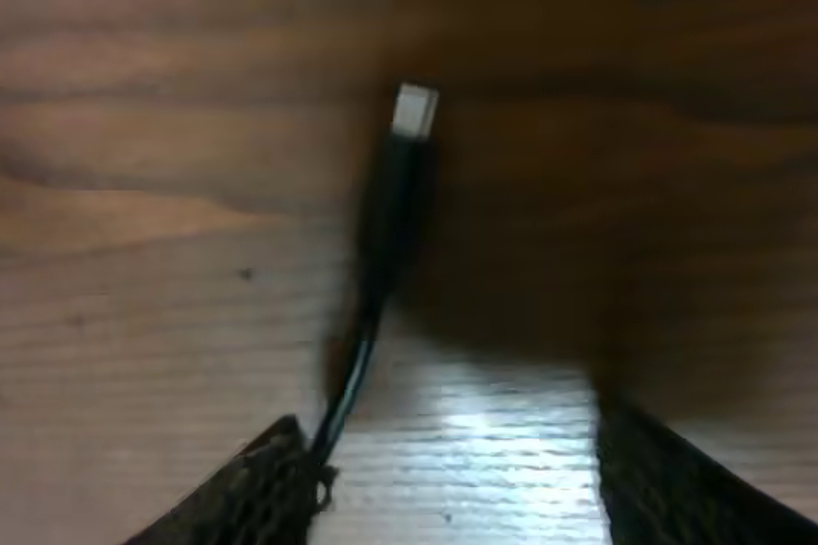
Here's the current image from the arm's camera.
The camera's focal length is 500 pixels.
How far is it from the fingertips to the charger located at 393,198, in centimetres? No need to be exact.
5
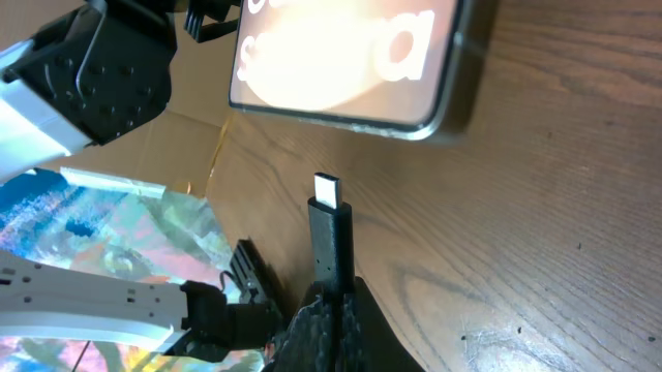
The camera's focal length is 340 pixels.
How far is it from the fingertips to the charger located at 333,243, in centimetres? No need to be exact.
2
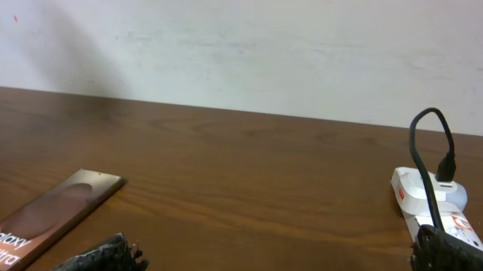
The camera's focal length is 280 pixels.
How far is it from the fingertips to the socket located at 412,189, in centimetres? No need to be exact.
28
